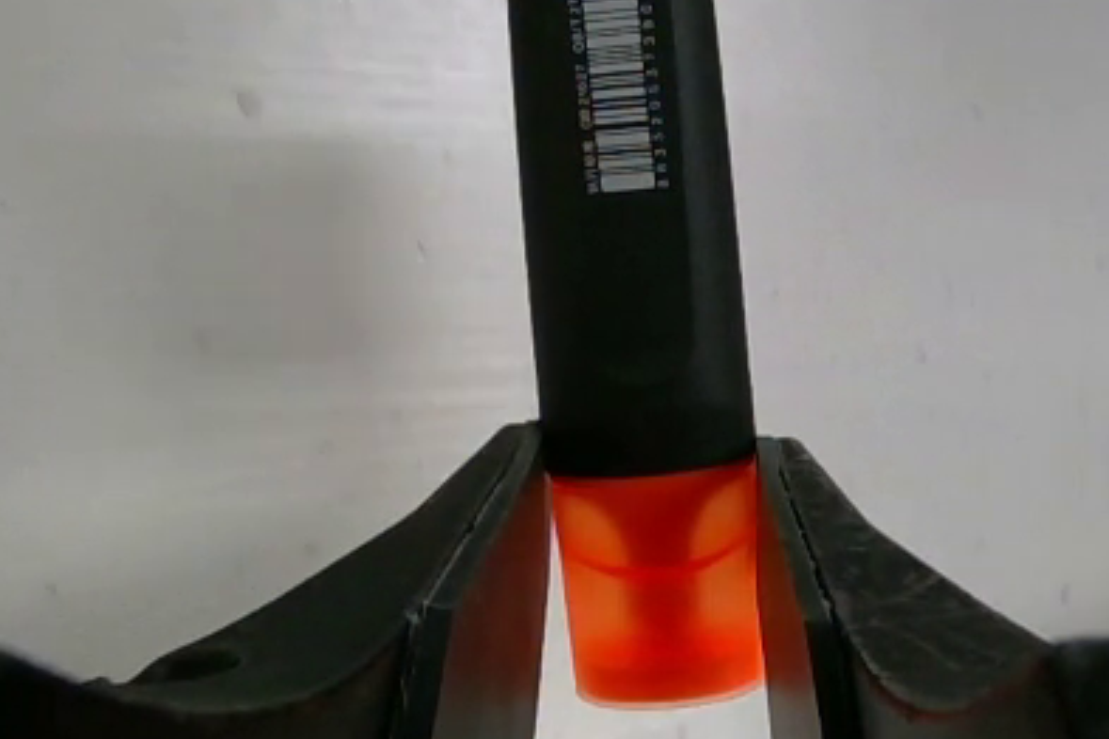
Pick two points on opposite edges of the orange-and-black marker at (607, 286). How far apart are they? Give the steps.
True span ≈ 2.5 cm
Opposite edges: (532, 293), (738, 275)
Span in the image = sqrt((738 - 532)^2 + (293 - 275)^2) = 207 px
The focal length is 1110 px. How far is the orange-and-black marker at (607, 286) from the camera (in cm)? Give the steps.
Distance = focal length * true span / span in the image = 1110 * 2.5 / 207 = 13.4 cm
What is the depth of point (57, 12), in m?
0.190
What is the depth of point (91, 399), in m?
0.195
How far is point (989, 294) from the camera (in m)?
0.285
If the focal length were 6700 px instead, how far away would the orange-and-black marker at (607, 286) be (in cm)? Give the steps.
Distance = focal length * true span / span in the image = 6700 * 2.5 / 207 = 80.9 cm
